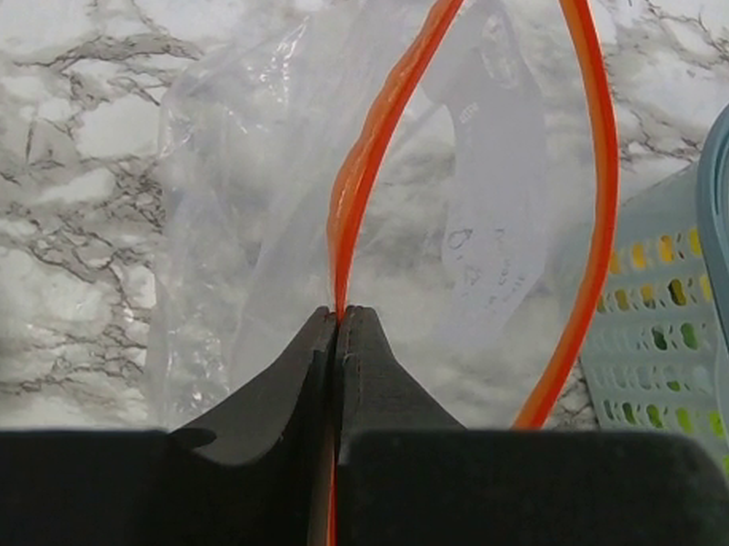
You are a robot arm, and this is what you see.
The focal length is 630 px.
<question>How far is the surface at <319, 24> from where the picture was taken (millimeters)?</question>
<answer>407</answer>
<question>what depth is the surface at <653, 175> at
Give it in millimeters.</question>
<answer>463</answer>
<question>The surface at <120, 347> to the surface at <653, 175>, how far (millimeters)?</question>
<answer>389</answer>
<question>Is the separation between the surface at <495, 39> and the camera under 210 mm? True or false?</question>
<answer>false</answer>
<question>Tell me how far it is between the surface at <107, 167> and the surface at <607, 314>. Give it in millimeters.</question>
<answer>314</answer>
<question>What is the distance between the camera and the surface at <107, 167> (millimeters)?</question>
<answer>360</answer>
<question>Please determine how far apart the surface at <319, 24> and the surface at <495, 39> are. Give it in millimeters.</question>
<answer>130</answer>
